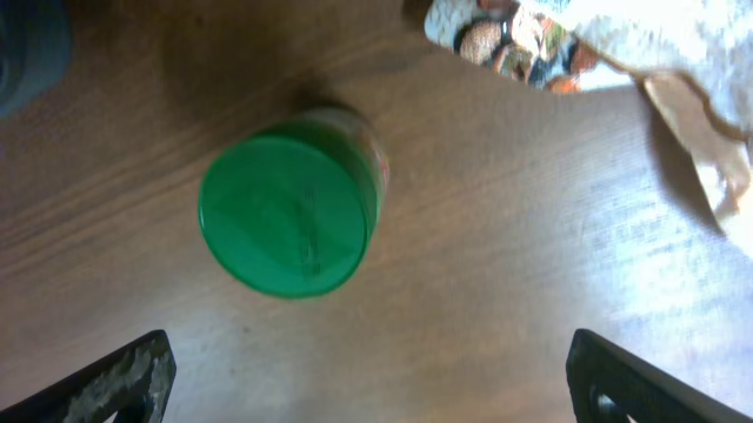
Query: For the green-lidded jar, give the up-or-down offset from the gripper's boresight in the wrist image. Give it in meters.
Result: up 0.023
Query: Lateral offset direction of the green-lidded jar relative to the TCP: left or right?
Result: left
